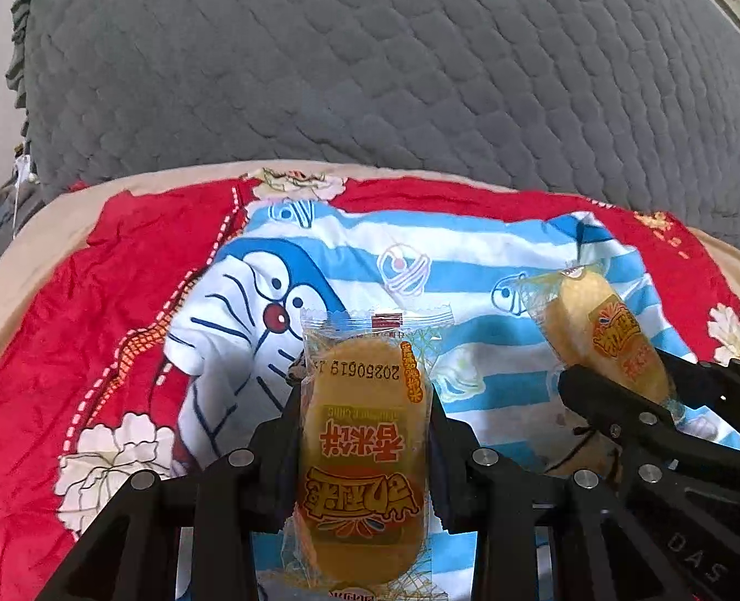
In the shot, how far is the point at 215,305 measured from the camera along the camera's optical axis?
171 mm

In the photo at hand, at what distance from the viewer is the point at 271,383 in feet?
0.61

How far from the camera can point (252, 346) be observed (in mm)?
183

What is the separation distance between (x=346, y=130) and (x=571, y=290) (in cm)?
35.2

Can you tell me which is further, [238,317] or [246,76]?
[246,76]

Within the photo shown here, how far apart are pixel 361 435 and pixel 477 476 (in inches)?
1.34

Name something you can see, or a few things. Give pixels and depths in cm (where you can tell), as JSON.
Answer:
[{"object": "grey quilted headboard", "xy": [372, 50], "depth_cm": 32.4}, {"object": "yellow rice-cracker packet", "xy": [363, 456], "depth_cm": 8.7}, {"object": "blue-striped cartoon cloth", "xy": [427, 259], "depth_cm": 21.9}, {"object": "red floral blanket", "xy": [70, 346]}]

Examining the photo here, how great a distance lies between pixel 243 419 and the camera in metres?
0.16

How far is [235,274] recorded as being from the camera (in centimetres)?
19.1

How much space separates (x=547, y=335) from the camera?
0.13 metres

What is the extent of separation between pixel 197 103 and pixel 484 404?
455 mm

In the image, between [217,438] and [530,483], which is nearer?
[530,483]

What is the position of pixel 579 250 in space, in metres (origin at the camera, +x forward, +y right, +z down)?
(0.222, 0.160, -0.038)

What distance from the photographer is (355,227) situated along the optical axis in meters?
0.22

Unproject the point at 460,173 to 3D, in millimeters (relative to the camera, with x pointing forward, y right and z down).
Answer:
(422, 121, -171)

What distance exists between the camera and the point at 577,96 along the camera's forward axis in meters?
0.35

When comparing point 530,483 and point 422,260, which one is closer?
point 530,483

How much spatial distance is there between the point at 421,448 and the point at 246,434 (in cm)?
10.7
